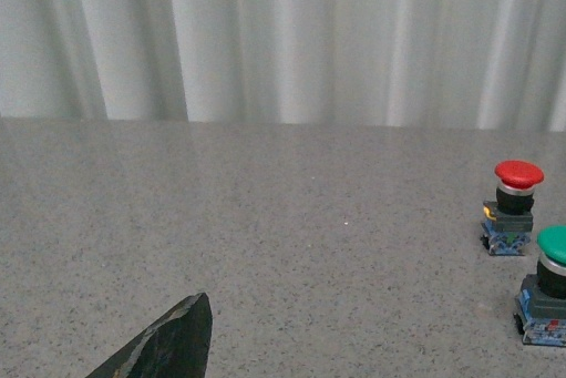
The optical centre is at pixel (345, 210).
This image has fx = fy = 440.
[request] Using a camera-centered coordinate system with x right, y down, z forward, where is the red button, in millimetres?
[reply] (134, -27, 340)
